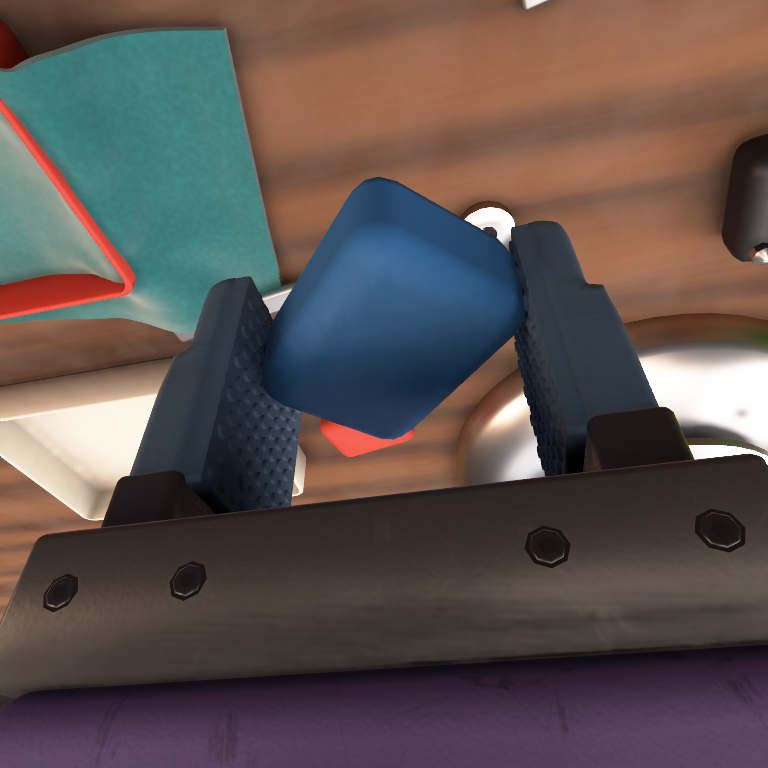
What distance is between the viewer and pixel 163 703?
0.059 m

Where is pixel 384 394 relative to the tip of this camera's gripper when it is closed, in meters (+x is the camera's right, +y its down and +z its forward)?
(-0.002, 0.018, -0.018)

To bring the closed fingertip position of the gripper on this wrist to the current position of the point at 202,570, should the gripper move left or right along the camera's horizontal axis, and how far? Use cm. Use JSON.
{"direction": "left", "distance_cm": 2.5}

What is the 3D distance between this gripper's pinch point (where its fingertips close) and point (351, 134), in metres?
0.140

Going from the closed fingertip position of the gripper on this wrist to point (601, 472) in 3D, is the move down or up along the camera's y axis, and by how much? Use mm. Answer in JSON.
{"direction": "down", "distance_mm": 27}

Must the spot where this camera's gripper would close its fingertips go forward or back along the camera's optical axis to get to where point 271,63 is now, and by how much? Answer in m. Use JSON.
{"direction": "forward", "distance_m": 0.084}

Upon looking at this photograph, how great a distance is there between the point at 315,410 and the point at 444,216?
4.7cm

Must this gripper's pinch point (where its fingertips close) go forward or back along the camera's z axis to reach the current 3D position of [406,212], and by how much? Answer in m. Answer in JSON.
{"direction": "back", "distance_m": 0.037}

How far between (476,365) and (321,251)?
0.037m

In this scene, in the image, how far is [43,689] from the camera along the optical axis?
0.216 feet

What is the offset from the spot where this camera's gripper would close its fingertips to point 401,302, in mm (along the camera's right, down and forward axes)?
(1, 2, -37)

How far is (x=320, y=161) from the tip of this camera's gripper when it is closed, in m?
0.145

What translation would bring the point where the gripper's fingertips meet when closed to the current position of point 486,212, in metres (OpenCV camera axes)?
(0.046, -0.064, 0.127)

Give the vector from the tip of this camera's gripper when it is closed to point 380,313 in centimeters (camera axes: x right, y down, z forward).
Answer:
(-0.3, 0.4, -3.5)

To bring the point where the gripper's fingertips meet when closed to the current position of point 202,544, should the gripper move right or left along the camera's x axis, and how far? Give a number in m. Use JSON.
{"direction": "left", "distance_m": 0.026}

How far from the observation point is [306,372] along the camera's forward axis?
0.107 metres

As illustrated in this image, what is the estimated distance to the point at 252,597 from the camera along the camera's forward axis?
2.54 inches

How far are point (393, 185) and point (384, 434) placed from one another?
53mm

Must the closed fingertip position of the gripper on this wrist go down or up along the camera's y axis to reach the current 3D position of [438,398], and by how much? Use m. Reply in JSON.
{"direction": "down", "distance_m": 0.019}

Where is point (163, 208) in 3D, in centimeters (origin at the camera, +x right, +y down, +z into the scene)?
(-10.0, -8.0, 25.0)
